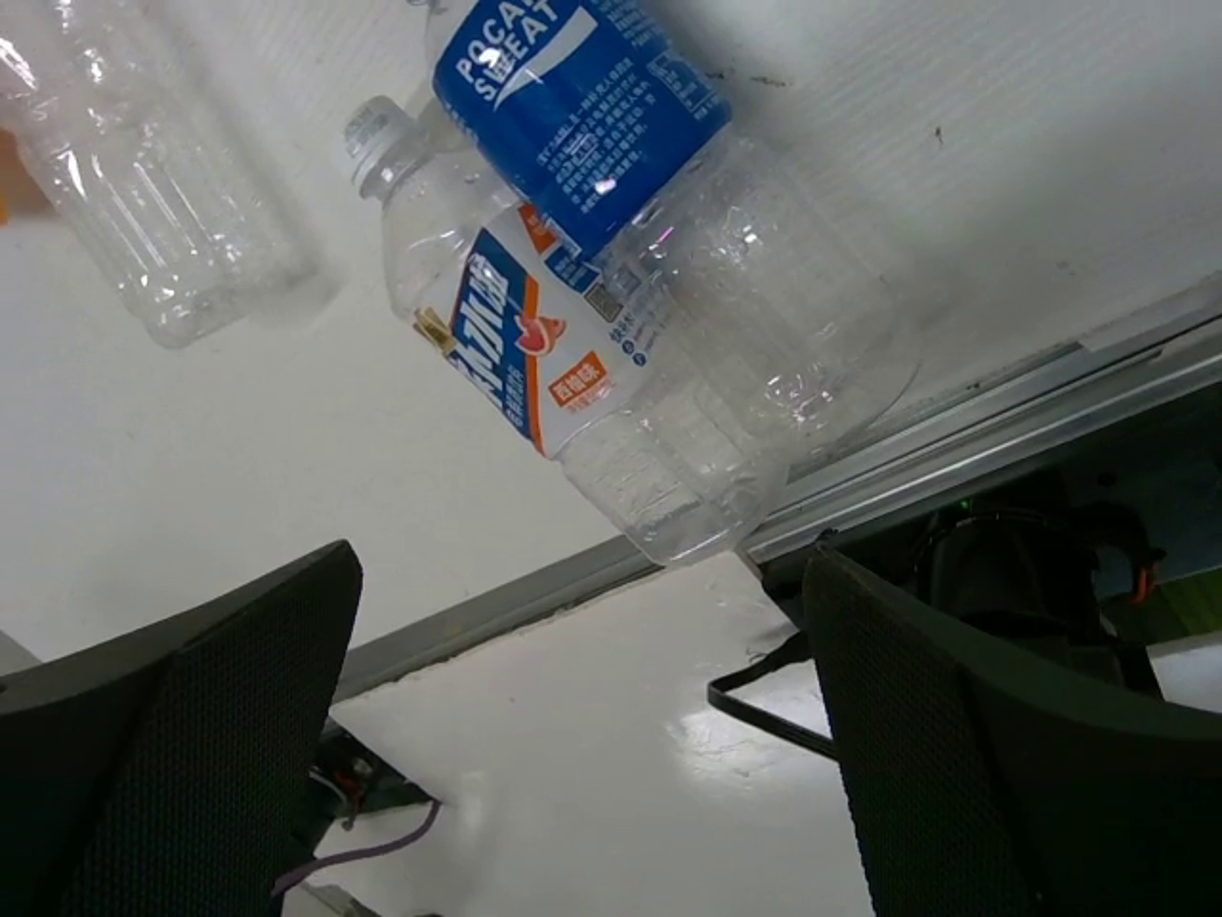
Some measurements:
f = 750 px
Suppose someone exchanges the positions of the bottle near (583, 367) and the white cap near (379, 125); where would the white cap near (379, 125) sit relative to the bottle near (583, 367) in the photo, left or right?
right
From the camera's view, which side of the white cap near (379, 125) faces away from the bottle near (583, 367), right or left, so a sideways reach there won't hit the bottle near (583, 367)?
left
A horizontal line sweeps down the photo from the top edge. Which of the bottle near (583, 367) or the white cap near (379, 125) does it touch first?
the white cap
